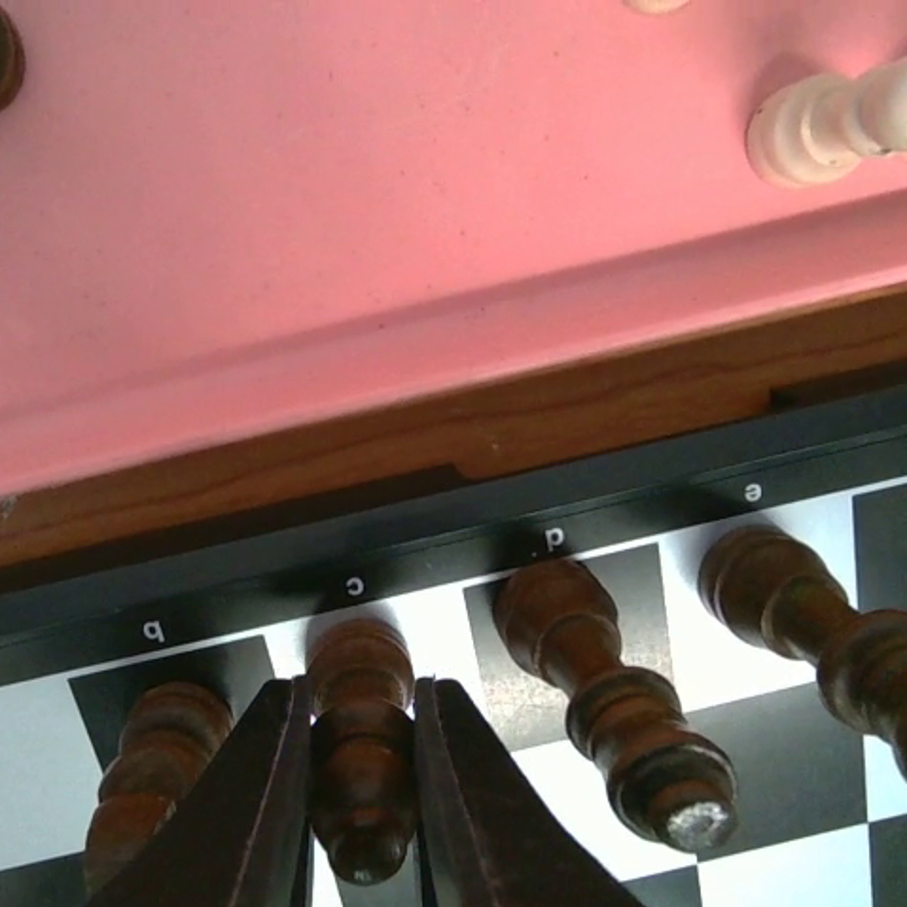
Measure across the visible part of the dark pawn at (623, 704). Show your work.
Actual size ≈ 1.3 cm
Endpoints: (572, 741), (661, 677)
Size in pixels = √((661 - 572)² + (741 - 677)²) = 110 px
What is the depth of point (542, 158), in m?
0.113
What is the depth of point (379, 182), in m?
0.113
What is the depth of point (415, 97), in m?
0.110
